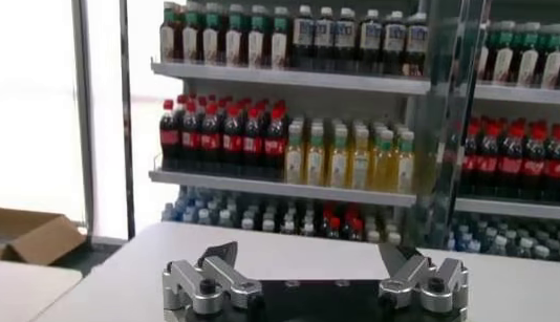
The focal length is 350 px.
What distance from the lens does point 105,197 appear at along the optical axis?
6.569ft

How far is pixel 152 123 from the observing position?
5.970 feet

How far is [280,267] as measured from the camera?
0.510 meters

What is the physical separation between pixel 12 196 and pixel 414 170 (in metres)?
2.278

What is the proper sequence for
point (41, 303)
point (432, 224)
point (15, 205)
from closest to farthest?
point (41, 303) < point (432, 224) < point (15, 205)

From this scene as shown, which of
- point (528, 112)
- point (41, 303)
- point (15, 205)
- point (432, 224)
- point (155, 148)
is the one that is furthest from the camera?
point (15, 205)

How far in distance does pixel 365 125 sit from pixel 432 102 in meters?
0.230

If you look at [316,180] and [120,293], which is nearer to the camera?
[120,293]

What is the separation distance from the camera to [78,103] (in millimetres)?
1853

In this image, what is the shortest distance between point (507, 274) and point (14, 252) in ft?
6.529

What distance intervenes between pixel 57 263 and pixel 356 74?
6.150ft

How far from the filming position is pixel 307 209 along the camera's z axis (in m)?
1.336

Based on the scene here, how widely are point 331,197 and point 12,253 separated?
1.573 meters

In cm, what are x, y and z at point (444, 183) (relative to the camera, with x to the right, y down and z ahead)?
(48.0, 6.4, 99.5)

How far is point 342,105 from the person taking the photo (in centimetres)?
142.0

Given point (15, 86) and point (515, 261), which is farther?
point (15, 86)

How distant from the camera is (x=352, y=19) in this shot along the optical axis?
1.073 m

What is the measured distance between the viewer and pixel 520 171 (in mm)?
1082

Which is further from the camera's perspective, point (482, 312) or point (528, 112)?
point (528, 112)

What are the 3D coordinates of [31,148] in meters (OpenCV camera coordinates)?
(-1.424, -0.072, 2.012)

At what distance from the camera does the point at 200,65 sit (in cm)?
111.8

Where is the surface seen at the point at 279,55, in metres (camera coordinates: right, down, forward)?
(-0.001, -0.337, 1.106)

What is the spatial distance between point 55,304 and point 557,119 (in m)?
1.688
